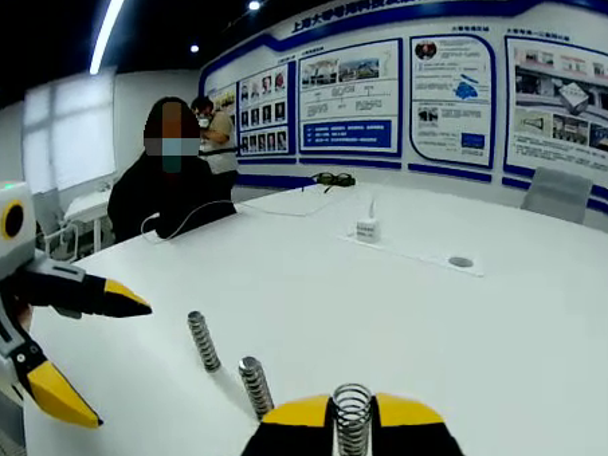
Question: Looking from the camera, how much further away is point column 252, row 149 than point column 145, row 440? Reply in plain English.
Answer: 11.4 feet behind.

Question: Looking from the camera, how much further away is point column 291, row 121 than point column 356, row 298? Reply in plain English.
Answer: 8.7 feet behind.

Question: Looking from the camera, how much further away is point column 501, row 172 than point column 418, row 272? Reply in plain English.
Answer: 4.2 feet behind.

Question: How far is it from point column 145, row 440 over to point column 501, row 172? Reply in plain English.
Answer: Straight line: 7.3 feet.

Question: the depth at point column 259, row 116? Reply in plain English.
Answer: 11.0 feet.

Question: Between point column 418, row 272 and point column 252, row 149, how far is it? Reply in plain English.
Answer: Close to 11.6 feet.

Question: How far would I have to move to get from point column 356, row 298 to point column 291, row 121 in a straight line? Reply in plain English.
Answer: My estimate is 9.7 feet.

